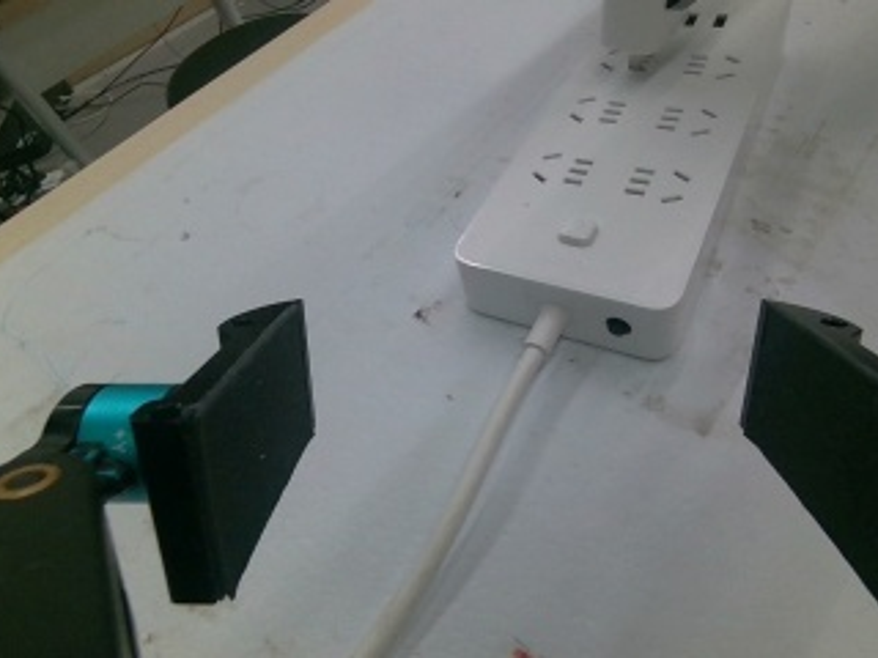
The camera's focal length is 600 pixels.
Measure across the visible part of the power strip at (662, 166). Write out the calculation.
Real size ≈ 8.7 cm
Endpoints: (542, 123), (730, 191)
Apparent size = √((730 − 542)² + (191 − 123)²) = 200 px
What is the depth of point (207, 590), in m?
0.07
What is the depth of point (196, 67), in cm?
101.5
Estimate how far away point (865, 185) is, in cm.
24.9
